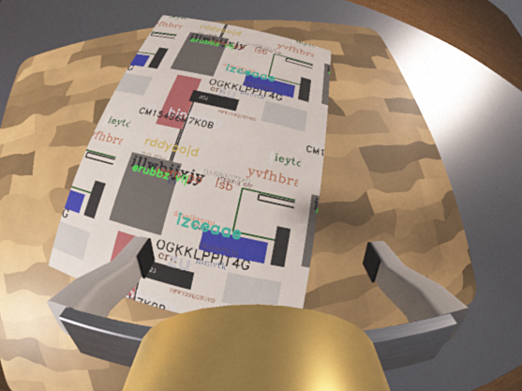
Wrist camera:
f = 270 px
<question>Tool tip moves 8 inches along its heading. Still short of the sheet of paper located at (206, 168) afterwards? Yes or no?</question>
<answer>No</answer>
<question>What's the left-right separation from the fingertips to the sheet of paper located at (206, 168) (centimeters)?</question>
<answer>Centering the tool tip on the sheet of paper located at (206, 168) calls for a sideways translation of 4 centimeters left.</answer>
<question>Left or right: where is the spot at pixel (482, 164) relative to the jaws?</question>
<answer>Compared with the jaws, the spot at pixel (482, 164) is off to the right.</answer>
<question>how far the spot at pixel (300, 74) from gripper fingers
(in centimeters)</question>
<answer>Measured from the fingertips, the spot at pixel (300, 74) is 21 centimeters away.</answer>
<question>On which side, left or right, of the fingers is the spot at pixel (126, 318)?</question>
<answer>The spot at pixel (126, 318) is positioned to the gripper's left.</answer>
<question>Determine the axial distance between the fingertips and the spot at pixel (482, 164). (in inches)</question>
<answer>Moving straight along its axis, the tool tip reaches the level of the spot at pixel (482, 164) after 7 inches.</answer>
